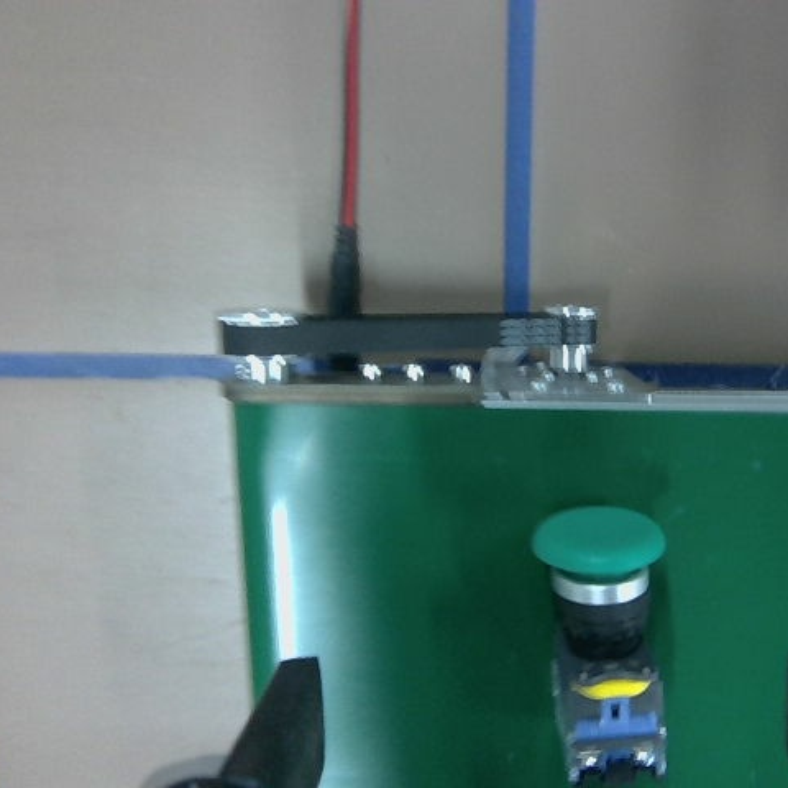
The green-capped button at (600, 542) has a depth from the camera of 0.24 m.
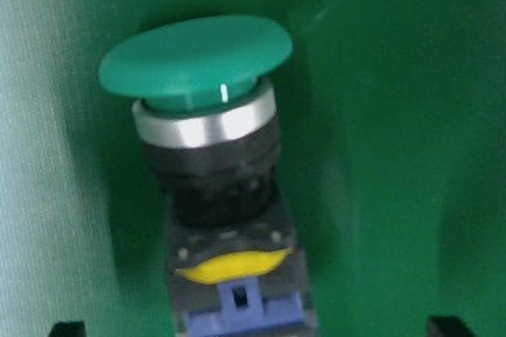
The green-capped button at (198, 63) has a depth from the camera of 0.12 m.
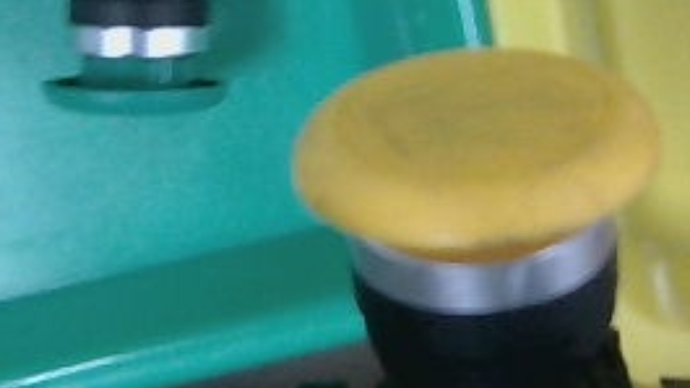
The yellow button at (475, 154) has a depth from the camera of 0.12 m.
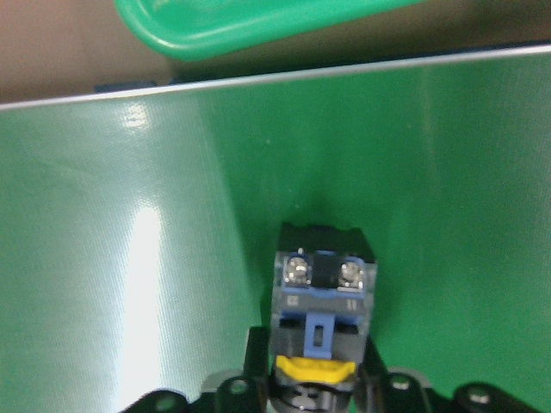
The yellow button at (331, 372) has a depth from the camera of 0.12 m.
